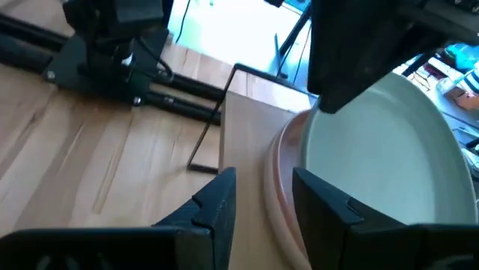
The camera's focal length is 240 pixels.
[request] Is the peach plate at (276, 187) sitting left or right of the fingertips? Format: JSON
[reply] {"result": "right"}
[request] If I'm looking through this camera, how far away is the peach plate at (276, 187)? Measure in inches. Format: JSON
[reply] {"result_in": 6.9}
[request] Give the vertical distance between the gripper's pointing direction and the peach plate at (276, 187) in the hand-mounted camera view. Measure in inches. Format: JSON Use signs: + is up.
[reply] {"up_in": -1.6}
